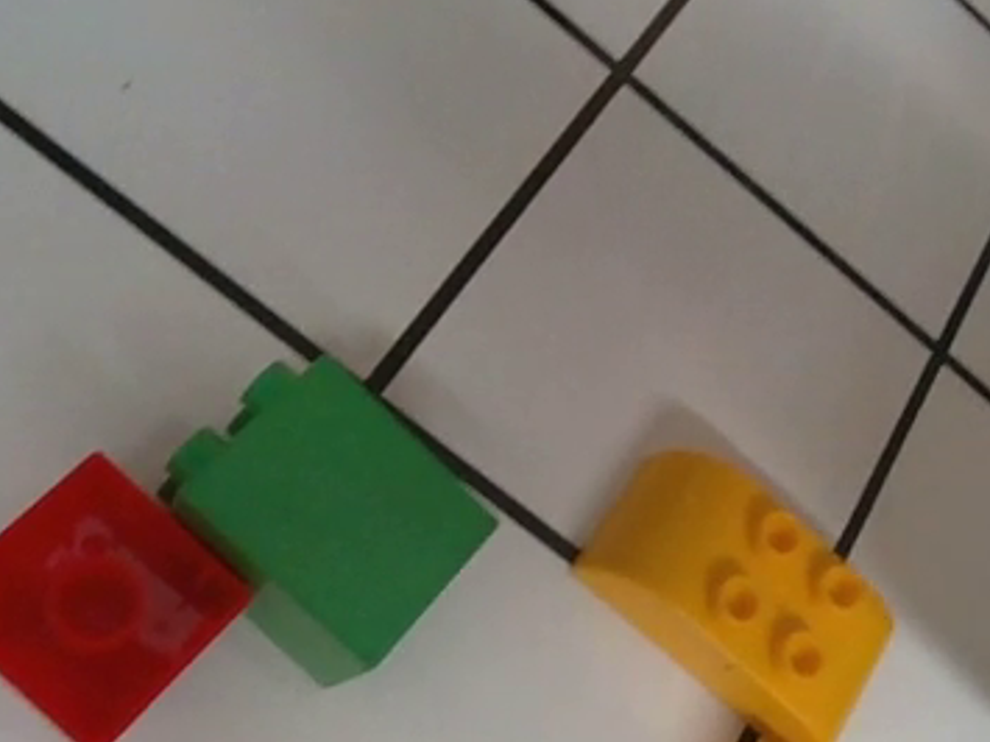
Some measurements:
Q: To pick up the green brick at x=322, y=500, how wide is it across? Tell me briefly.
A: Probably around 4.1 cm.
Q: How wide is the red plastic brick at x=93, y=598, so I know how far to open the claw? Tell me briefly.
A: Something like 3.1 cm.
